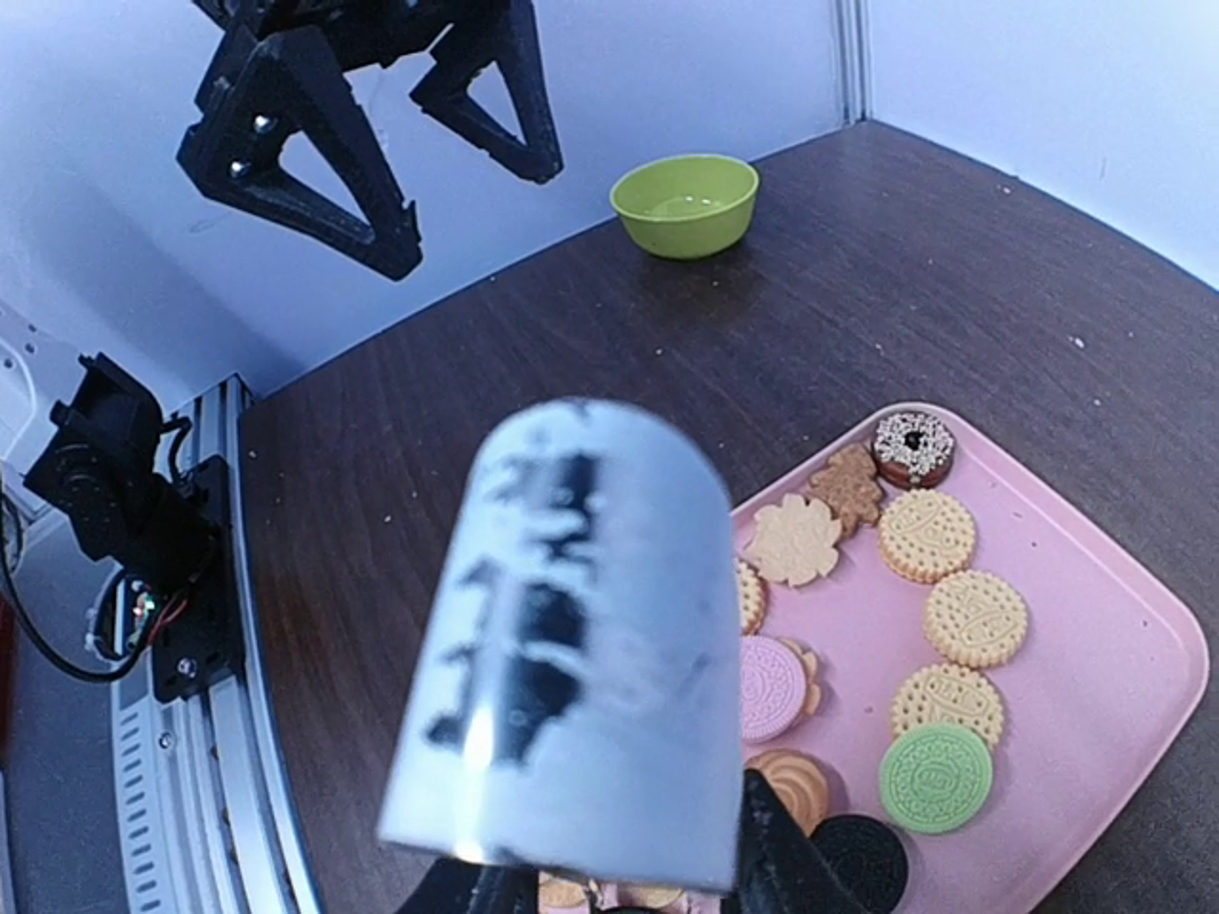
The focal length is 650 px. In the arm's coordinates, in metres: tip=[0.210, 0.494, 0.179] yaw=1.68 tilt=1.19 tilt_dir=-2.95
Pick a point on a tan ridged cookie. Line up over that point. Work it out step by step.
Tan ridged cookie: at (976, 617)
Where the gripper would land: (629, 798)
Error right in the image ≈ 0.120 m
Error up in the image ≈ 0.091 m
Image right, in the arm's axes = (cos(yaw), sin(yaw)) = (cos(1.68), sin(1.68)) = (-0.109, 0.994)
Image up, in the arm's axes = (-sin(yaw), cos(yaw)) = (-0.994, -0.109)
Move = error right · image right + error up · image up = 0.120 · (-0.109, 0.994) + 0.091 · (-0.994, -0.109) = (-0.104, 0.109) m
New position = tip + move = (0.210, 0.494) + (-0.104, 0.109) = (0.106, 0.603) m
Length of the move = √((-0.104)² + 0.109²) = 0.151 m
Lined up before moving (within 0.02 m)? 0.151 ≥ 0.02, so no
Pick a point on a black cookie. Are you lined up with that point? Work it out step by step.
Black cookie: at (861, 848)
Where the gripper would land: (629, 798)
Error right in the image ≈ 0.054 m
Error up in the image ≈ 0.006 m, after correcting for the viewing angle (in raw pixels, the point is below the landing spot)
Image right, in the arm's axes = (cos(yaw), sin(yaw)) = (cos(1.68), sin(1.68)) = (-0.109, 0.994)
Image up, in the arm's axes = (-sin(yaw), cos(yaw)) = (-0.994, -0.109)
Move = error right · image right + error up · image up = 0.054 · (-0.109, 0.994) + 0.006 · (-0.994, -0.109) = (-0.012, 0.053) m
New position = tip + move = (0.210, 0.494) + (-0.012, 0.053) = (0.198, 0.547) m
Length of the move = √((-0.012)² + 0.053²) = 0.054 m
Lined up (within 0.02 m)? 0.054 ≥ 0.02, so no
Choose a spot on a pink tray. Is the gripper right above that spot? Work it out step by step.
Pink tray: at (1101, 684)
Where the gripper would land: (629, 798)
Error right in the image ≈ 0.176 m
Error up in the image ≈ 0.050 m
Image right, in the arm's axes = (cos(yaw), sin(yaw)) = (cos(1.68), sin(1.68)) = (-0.109, 0.994)
Image up, in the arm's axes = (-sin(yaw), cos(yaw)) = (-0.994, -0.109)
Move = error right · image right + error up · image up = 0.176 · (-0.109, 0.994) + 0.050 · (-0.994, -0.109) = (-0.069, 0.169) m
New position = tip + move = (0.210, 0.494) + (-0.069, 0.169) = (0.141, 0.663) m
Length of the move = √((-0.069)² + 0.169²) = 0.183 m
Lined up (within 0.02 m)? 0.183 ≥ 0.02, so no
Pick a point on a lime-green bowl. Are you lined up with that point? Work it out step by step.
Lime-green bowl: at (705, 223)
Where the gripper would land: (629, 798)
Error right in the image ≈ 0.039 m
Error up in the image ≈ 0.387 m
Image right, in the arm's axes = (cos(yaw), sin(yaw)) = (cos(1.68), sin(1.68)) = (-0.109, 0.994)
Image up, in the arm's axes = (-sin(yaw), cos(yaw)) = (-0.994, -0.109)
Move = error right · image right + error up · image up = 0.039 · (-0.109, 0.994) + 0.387 · (-0.994, -0.109) = (-0.389, -0.003) m
New position = tip + move = (0.210, 0.494) + (-0.389, -0.003) = (-0.179, 0.491) m
Length of the move = √((-0.389)² + (-0.003)²) = 0.389 m
Lined up (within 0.02 m)? 0.389 ≥ 0.02, so no
